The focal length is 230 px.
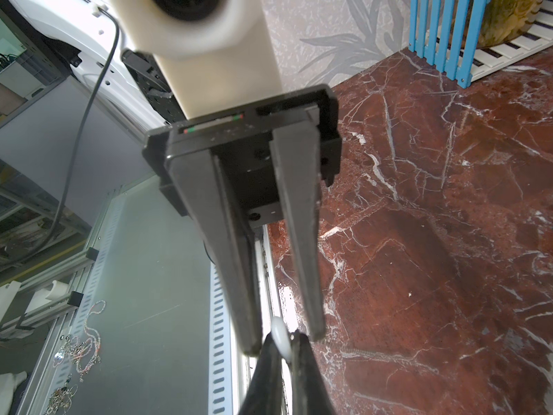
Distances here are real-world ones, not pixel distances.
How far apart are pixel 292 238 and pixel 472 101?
50.9 cm

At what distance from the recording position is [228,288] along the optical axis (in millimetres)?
88

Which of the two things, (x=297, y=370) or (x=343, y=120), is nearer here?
(x=297, y=370)

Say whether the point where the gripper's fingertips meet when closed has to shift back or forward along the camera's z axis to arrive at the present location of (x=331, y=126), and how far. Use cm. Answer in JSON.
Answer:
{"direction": "forward", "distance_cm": 3.5}

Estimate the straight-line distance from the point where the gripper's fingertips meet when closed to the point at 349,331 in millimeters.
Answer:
253

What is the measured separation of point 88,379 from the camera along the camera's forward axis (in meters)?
0.458

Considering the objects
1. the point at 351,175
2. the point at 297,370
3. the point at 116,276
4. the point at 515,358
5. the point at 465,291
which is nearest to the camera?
the point at 297,370

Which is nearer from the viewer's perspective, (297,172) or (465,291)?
(297,172)

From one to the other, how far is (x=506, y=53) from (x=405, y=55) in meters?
0.199

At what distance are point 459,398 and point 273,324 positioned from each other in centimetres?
27.6

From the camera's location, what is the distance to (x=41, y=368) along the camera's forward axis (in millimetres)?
535

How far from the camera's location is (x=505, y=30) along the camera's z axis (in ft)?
1.372

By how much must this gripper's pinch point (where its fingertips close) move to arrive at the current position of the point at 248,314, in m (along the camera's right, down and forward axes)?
(-0.014, -0.015, -0.010)

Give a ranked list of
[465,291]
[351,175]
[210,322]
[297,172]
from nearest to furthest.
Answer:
1. [297,172]
2. [465,291]
3. [210,322]
4. [351,175]

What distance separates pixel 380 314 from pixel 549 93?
427 mm

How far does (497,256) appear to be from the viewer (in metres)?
0.277

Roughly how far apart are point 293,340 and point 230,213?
52 mm

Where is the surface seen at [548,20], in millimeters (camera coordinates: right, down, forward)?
(505, -323, 414)

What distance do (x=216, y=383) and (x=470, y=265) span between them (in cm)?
38.3

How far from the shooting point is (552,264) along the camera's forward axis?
0.251 meters

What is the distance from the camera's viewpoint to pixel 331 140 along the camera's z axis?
0.139m

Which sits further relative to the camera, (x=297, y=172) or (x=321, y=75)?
(x=321, y=75)

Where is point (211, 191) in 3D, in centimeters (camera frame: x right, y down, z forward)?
(-2.7, -0.6, 9.9)

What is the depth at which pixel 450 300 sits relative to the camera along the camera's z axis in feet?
0.903

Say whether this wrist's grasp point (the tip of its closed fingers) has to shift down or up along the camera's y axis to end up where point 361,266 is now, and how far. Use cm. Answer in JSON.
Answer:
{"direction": "down", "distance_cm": 3.0}

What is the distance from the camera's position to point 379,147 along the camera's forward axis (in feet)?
1.467

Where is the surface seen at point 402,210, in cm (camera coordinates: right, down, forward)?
(20.0, 0.4, 36.2)
